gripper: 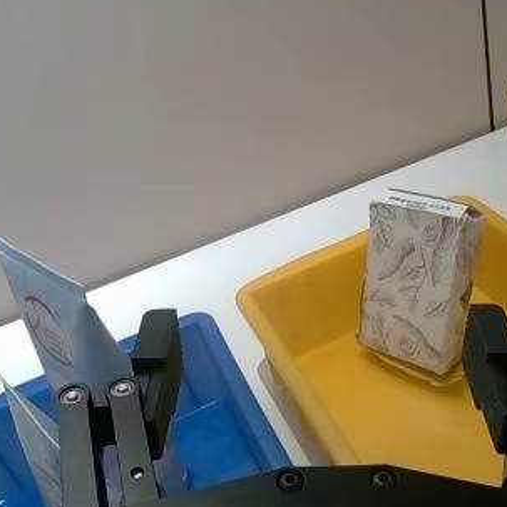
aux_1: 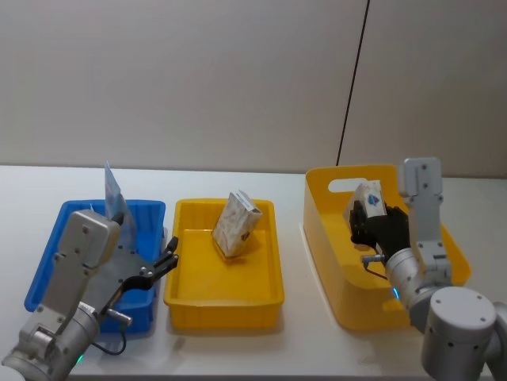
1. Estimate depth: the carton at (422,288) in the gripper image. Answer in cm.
39.8 cm
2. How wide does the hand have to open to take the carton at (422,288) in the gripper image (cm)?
6.8 cm
